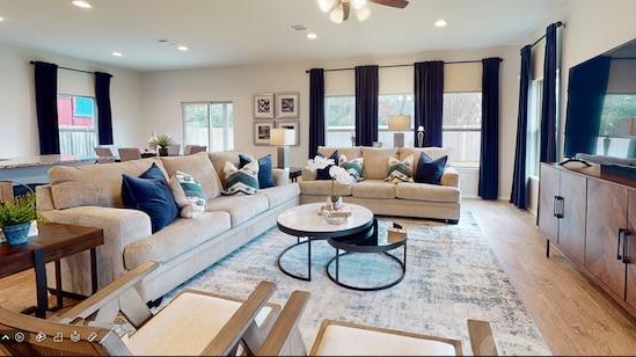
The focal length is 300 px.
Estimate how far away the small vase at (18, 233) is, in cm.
162.6
